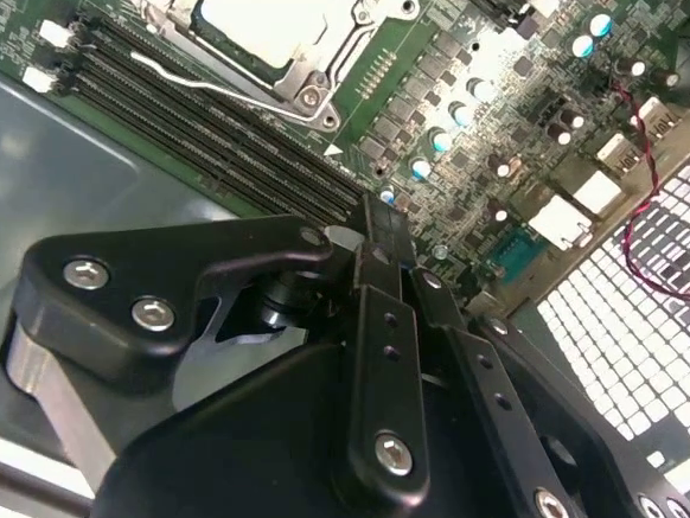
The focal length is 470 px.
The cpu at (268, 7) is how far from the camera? Approximately 0.180 m.
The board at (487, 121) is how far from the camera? Approximately 0.207 m.
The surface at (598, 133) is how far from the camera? Approximately 0.204 m.
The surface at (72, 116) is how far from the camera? Approximately 0.207 m.
